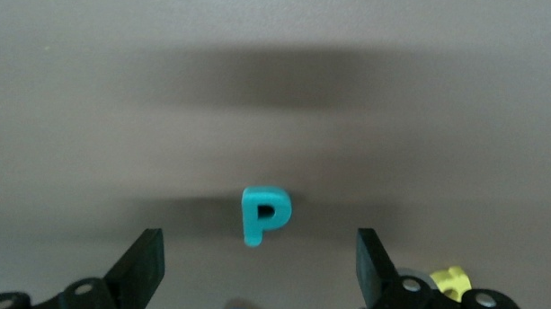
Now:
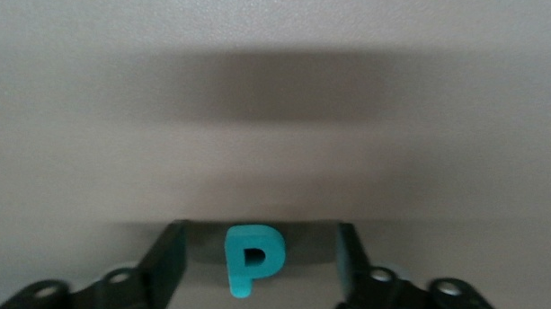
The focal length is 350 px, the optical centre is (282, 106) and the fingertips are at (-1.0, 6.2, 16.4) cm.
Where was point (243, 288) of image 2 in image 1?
[255, 238]
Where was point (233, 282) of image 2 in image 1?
[247, 233]
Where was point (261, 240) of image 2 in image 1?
[272, 199]
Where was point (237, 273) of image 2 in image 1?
[251, 226]
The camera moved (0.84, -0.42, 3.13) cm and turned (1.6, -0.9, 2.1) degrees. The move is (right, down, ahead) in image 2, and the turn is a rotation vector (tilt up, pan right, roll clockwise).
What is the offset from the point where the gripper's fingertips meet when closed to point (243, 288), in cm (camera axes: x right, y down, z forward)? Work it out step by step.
Same point in image 1: (255, 238)
Lens distortion: small
Without the rotation = (255, 238) rotated by (-1.6, 0.9, -2.1) degrees = (265, 250)
Disparity in y = 250 - 288 = -38 px
Pixels from centre = 250 - 106 = 144 px
Depth = (focal length * move down - pixels from centre * move ahead) / disparity = (350 * (-0.42) - 144 * 3.13) / (-38) = (-147 - 450.72) / (-38) = -597.72 / (-38) = 15.7 cm
Right of the camera = (x - centre x) * depth / focal length = (243 - 282) * 15.7 / 350 = -1.7 cm
Down from the camera = (y - centre y) * depth / focal length = (288 - 106) * 15.7 / 350 = 8.2 cm
From the fingertips = (right, down, depth) - fingertips = (-1.7, 8.2, 15.7) - (-1.0, 6.2, 16.4) = (-0.7, 2.0, -0.7) cm
Between the fingers? no
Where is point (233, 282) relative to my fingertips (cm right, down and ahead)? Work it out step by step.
Same point in image 1: (247, 233)
Lens distortion: small
Without the rotation = (247, 233) rotated by (-1.6, 0.9, -2.1) degrees = (257, 245)
Disparity in y = 245 - 282 = -37 px
Pixels from centre = 245 - 106 = 139 px
Depth = (focal length * move down - pixels from centre * move ahead) / disparity = (350 * (-0.42) - 139 * 3.13) / (-37) = (-147 - 435.07) / (-37) = -582.07 / (-37) = 15.7 cm
Right of the camera = (x - centre x) * depth / focal length = (233 - 282) * 15.7 / 350 = -2.2 cm
Down from the camera = (y - centre y) * depth / focal length = (282 - 106) * 15.7 / 350 = 7.9 cm
From the fingertips = (right, down, depth) - fingertips = (-2.2, 7.9, 15.7) - (-1.0, 6.2, 16.4) = (-1.2, 1.7, -0.7) cm
Between the fingers? maybe
